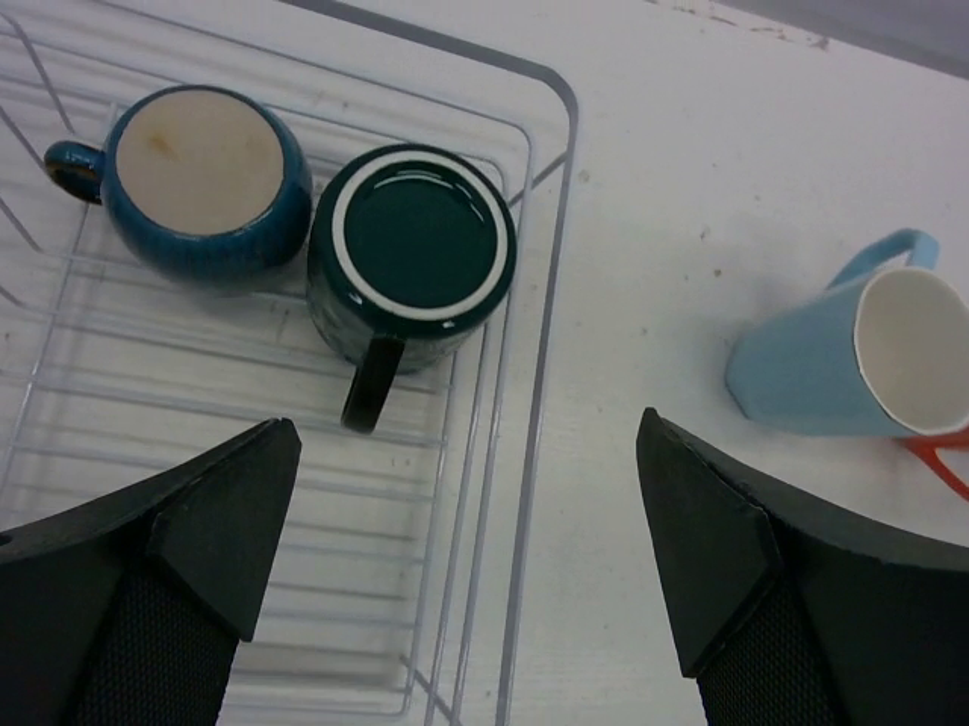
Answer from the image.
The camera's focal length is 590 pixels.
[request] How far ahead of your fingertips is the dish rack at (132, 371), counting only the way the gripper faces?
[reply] ~113 mm
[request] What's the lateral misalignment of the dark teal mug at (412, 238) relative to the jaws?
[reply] Left: 23 mm
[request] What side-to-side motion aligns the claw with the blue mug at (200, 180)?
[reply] Left: 106 mm
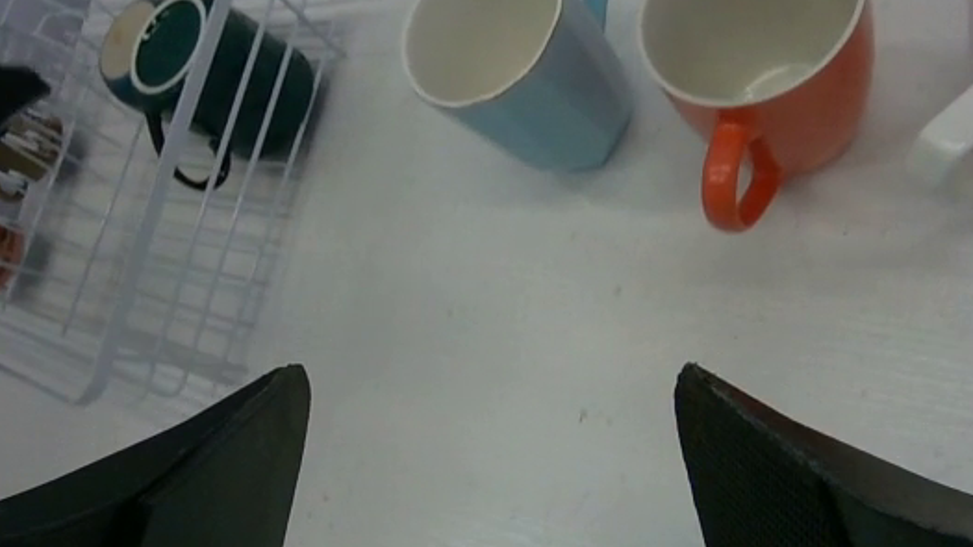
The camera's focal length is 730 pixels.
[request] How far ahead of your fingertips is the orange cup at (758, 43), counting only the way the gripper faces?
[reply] ~209 mm
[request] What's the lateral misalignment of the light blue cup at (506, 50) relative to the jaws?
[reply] Right: 7 mm
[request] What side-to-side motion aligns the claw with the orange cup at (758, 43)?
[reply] Right: 121 mm
